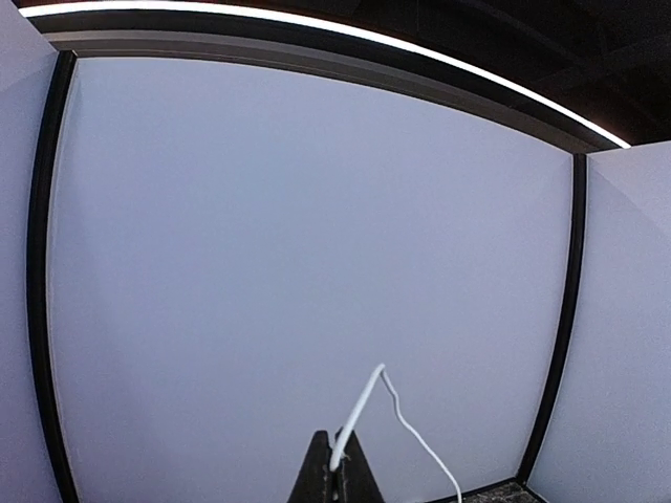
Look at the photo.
The distance between the lens and the point at (618, 277) is 67.2 centimeters.
In camera coordinates, the point at (489, 196) has a depth of 72.5 centimeters.
The range from the camera to the point at (107, 42) is 204.2 centimeters.
The 3D distance between the point at (184, 238) and the point at (107, 42) comes to 256.8 centimeters.
When the point at (184, 238) and the point at (135, 19) are compared by camera distance, the farther is the point at (135, 19).
Out of the point at (104, 24) and the point at (73, 341), the one further from the camera is the point at (104, 24).
